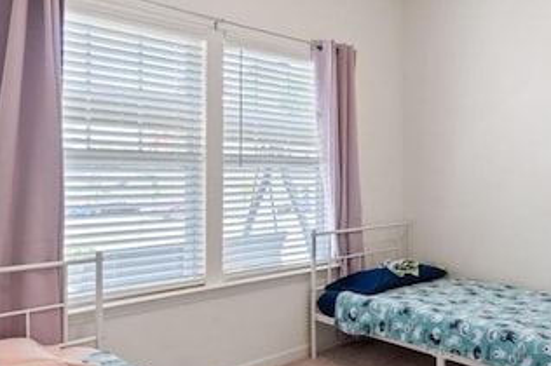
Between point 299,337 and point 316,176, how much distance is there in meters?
1.09

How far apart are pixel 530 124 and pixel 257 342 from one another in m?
2.29

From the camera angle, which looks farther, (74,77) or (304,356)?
(304,356)

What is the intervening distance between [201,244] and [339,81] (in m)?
1.46

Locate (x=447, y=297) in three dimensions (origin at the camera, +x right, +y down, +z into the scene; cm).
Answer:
(108, 71, 296)

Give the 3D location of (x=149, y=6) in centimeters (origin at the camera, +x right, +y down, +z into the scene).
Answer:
(-63, -93, 279)

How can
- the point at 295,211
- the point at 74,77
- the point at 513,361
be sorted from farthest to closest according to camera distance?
the point at 295,211, the point at 74,77, the point at 513,361

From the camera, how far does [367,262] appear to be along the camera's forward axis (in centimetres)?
373

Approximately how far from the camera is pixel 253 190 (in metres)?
3.21

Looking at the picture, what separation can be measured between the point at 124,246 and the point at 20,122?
76 centimetres

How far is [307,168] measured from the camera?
3.45 metres

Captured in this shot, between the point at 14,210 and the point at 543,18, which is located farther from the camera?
the point at 543,18

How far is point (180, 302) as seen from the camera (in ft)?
9.59

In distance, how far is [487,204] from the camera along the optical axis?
3363mm

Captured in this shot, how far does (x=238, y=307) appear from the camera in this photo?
124 inches

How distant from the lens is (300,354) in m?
3.40

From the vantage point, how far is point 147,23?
9.12 feet

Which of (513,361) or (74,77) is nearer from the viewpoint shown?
(513,361)

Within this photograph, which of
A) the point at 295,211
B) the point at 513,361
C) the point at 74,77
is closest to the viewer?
the point at 513,361

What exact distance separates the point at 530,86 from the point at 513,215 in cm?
89

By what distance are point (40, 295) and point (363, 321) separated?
1663 mm

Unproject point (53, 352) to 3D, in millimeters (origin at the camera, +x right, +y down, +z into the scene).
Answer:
(-860, 684, 2246)

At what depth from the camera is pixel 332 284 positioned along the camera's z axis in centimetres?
337
